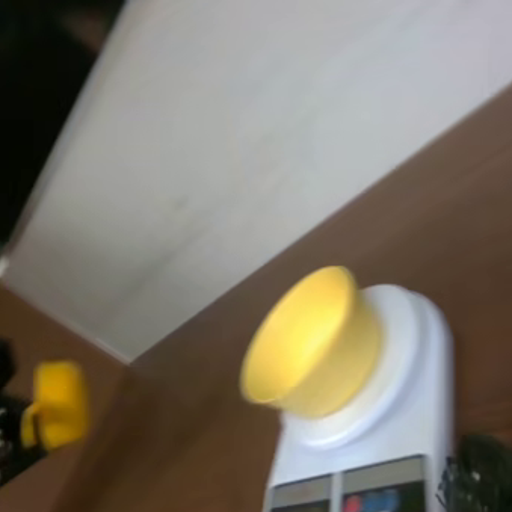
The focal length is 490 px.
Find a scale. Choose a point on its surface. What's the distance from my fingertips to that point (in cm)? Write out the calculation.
Where the fingertips would meet: at (221, 451), depth ~ 9.5 cm
Scale: at (363, 453), depth ~ 31.9 cm
Ahead = object depth - fingertip depth = 31.9 - 9.5 = 22.4 cm
Right of the fingertips ~ 9.2 cm
Down from the fingertips ~ 8.4 cm
Straight-line distance = sqrt(ahead**2 + right**2 + down**2) = sqrt(22.4**2 + 9.2**2 + 8.4**2) = 25.6 cm
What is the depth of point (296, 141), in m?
0.640
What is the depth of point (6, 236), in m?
1.005
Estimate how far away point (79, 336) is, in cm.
114.5
